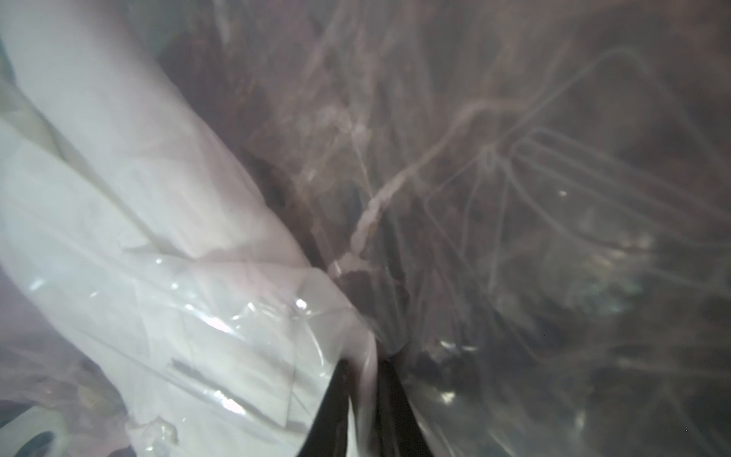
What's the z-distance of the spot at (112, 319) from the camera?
It's about 10.8cm away.
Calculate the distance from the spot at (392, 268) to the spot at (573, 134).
Just about 5.0cm.
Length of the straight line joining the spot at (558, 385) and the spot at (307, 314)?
About 7.6cm.
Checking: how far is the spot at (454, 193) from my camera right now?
6.3cm, roughly.
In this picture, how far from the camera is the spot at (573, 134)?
5.1cm.
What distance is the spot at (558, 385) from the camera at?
Approximately 6.7cm.
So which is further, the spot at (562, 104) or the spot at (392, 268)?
The spot at (392, 268) is further.
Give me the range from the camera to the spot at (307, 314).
Approximately 9.2cm.
